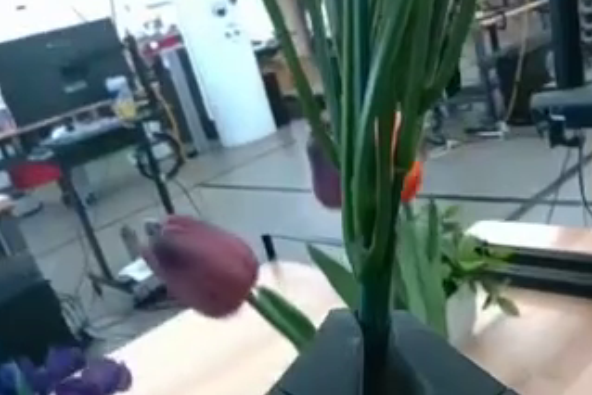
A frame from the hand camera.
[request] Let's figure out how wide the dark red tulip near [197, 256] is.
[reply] 46 mm
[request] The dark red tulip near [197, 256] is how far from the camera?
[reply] 246 mm
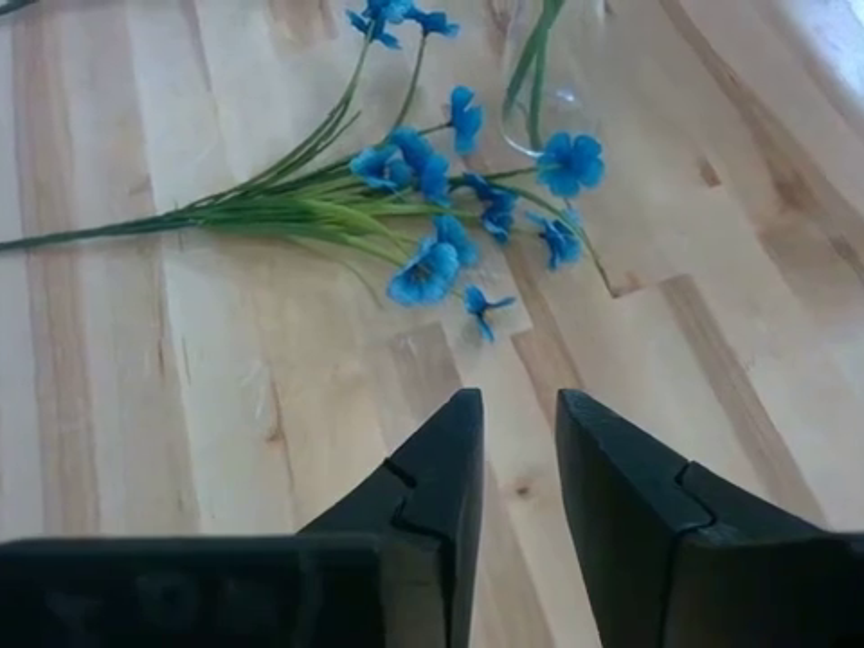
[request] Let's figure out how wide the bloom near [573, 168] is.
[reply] 36 mm
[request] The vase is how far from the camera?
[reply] 368 mm
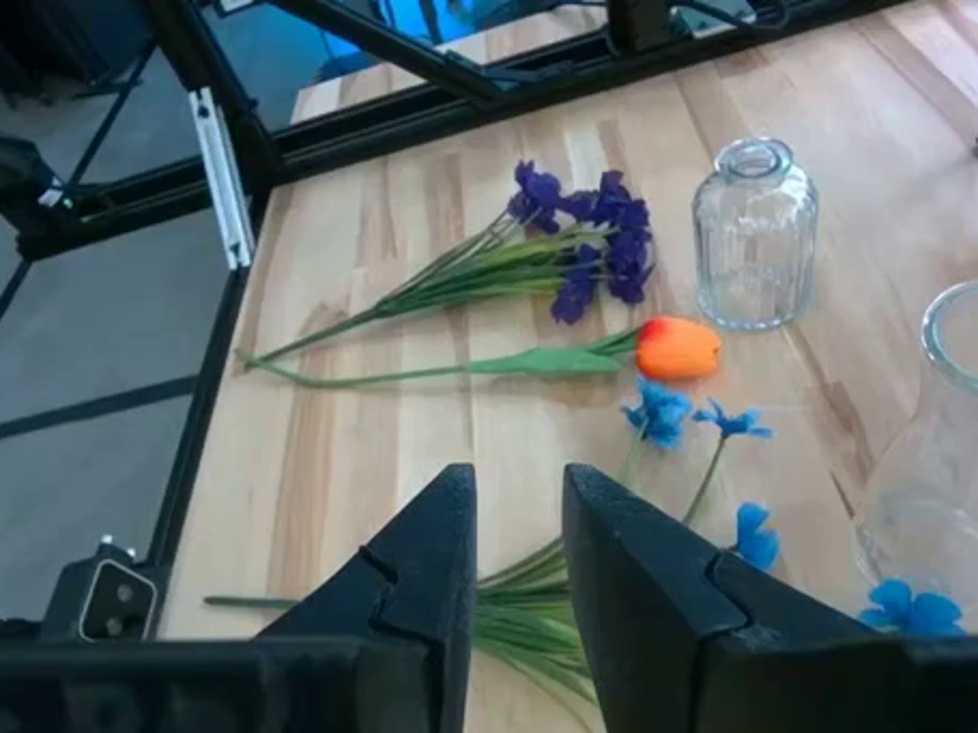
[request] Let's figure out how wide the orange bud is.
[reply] 43 mm
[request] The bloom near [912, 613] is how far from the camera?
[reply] 273 mm
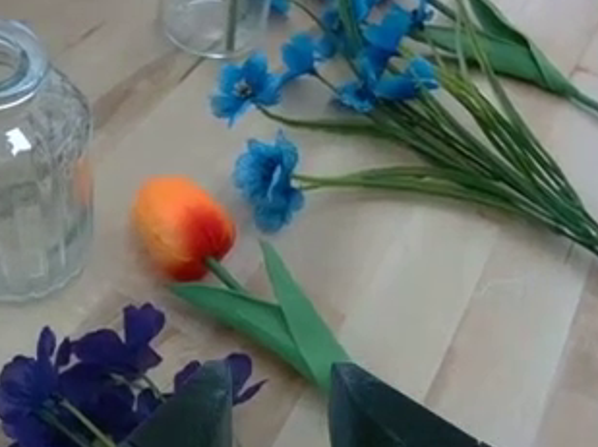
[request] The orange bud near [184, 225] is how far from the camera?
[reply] 243 mm
